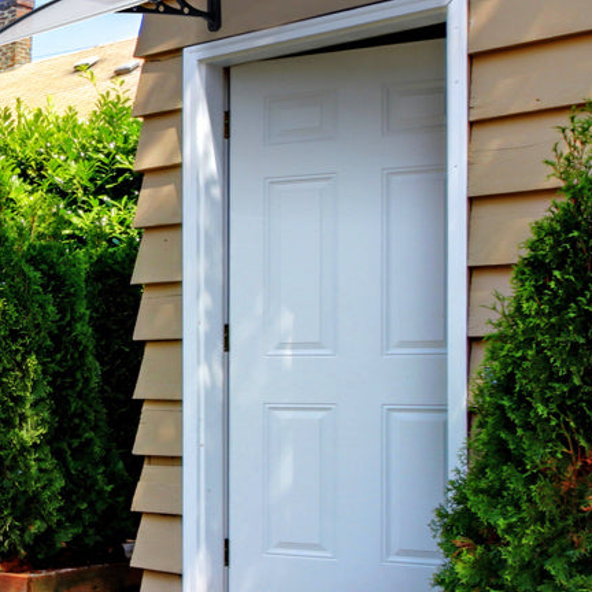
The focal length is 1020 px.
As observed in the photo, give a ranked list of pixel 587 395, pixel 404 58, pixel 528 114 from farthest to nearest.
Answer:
pixel 404 58
pixel 528 114
pixel 587 395

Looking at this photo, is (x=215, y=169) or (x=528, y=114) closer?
(x=528, y=114)

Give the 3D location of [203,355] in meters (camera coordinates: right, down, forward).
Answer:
(-0.36, 0.23, 4.03)

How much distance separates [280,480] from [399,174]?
49.8 inches

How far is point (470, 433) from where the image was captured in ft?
10.8

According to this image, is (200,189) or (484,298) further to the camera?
(200,189)

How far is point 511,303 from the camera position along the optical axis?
8.61ft

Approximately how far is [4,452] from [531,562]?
9.09 ft

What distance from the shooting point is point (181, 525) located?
4.07 m

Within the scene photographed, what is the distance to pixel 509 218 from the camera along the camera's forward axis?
3223 millimetres

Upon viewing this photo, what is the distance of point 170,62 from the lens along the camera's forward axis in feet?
13.7

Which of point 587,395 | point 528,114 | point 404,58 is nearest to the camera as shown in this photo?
point 587,395

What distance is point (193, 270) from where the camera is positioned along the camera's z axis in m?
4.04

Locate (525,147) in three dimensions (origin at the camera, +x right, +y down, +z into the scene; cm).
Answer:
(72, -47, 319)

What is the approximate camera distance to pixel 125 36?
623 inches

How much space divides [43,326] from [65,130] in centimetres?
340

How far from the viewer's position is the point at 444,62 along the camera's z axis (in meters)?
3.71

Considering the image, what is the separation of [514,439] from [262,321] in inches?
65.7

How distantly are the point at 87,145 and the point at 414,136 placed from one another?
4.13m

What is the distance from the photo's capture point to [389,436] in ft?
12.2

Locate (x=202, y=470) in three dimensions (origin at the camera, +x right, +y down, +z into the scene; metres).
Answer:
(-0.37, 0.68, 4.01)

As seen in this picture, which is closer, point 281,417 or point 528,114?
point 528,114

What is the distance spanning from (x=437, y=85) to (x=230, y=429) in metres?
1.56
